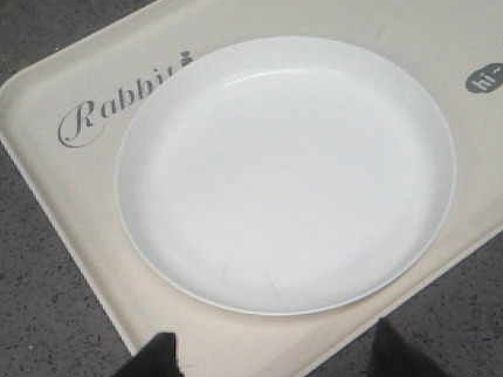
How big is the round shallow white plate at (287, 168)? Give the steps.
True size ~ 18.2 cm
Edges: (118, 176), (454, 176)
Size in the image = 454 - 118 = 336 px
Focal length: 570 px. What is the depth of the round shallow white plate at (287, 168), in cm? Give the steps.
Depth = focal length * true size / size in the image = 570 * 18.2 / 336 = 30.9 cm
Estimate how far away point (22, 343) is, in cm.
29.3
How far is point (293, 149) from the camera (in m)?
0.337
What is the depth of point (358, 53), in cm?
35.5
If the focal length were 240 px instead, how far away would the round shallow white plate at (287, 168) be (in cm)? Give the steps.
Depth = focal length * true size / size in the image = 240 * 18.2 / 336 = 13.0 cm
